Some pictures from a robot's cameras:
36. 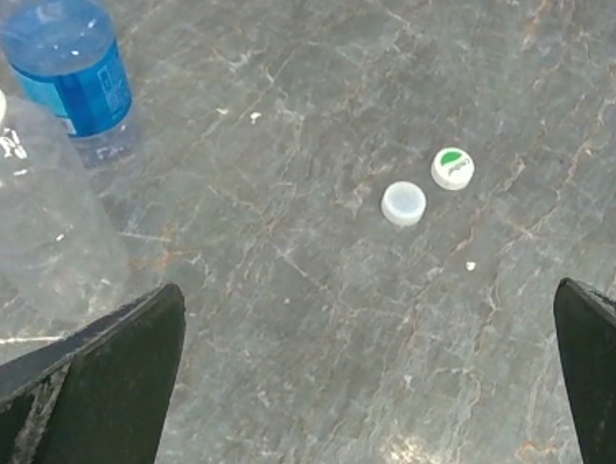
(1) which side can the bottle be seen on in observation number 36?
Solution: Left
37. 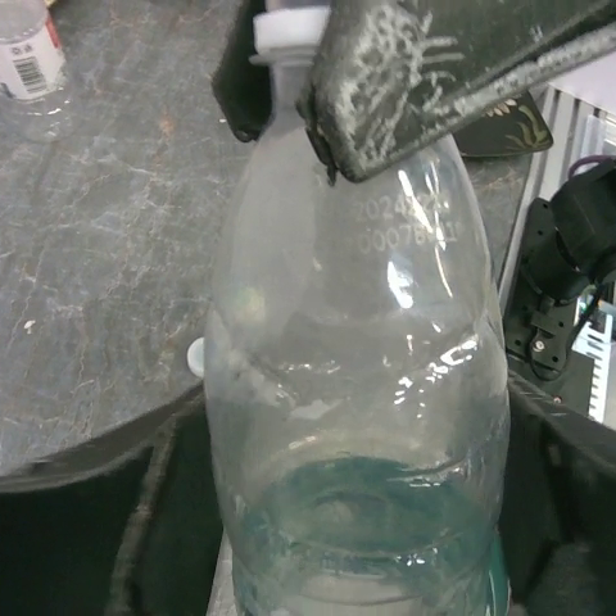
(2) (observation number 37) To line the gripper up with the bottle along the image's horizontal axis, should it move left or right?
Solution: Left
